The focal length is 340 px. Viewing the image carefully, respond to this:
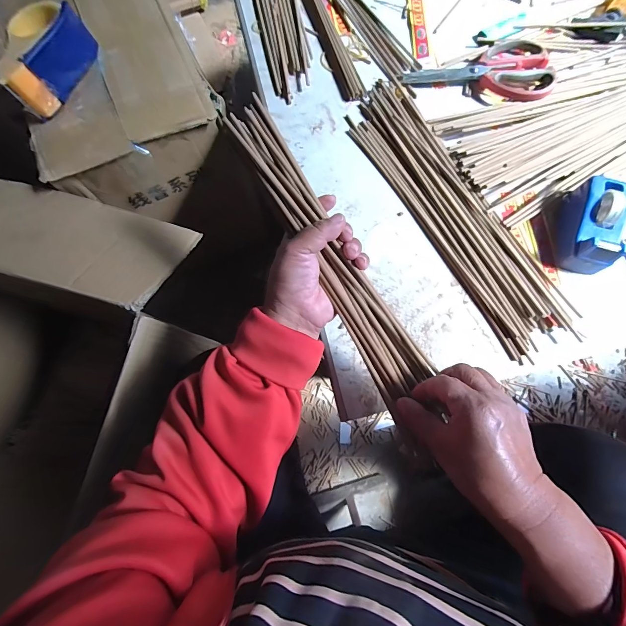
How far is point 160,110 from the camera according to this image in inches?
20.20

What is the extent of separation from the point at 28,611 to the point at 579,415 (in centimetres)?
96.2

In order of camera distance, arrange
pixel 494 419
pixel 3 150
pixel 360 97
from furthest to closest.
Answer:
1. pixel 3 150
2. pixel 360 97
3. pixel 494 419

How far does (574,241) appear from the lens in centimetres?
37.5

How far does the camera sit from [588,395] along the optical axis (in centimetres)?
76.0

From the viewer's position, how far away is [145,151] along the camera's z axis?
0.514 m

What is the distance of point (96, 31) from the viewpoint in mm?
537

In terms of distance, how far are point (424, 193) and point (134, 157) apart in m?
0.427

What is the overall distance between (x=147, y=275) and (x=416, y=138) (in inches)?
15.38

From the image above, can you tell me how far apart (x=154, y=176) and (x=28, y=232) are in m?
0.195

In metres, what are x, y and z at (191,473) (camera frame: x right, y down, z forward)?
(-0.095, 0.127, 0.270)

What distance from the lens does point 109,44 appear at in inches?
20.97

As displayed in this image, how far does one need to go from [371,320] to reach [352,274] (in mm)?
46

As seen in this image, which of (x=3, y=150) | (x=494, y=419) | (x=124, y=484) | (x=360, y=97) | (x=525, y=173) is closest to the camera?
(x=494, y=419)

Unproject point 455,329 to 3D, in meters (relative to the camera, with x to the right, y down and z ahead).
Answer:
(0.167, 0.020, 0.382)

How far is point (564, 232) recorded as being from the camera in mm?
390

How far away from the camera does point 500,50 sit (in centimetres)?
47.0

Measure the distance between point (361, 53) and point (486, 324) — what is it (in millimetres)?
418

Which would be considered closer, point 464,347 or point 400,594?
point 400,594

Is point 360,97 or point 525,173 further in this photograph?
point 360,97

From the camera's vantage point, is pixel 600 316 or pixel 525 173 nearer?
pixel 525 173

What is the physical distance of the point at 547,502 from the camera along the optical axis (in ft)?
0.706

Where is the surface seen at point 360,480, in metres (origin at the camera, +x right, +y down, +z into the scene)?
(0.108, 0.370, 0.732)
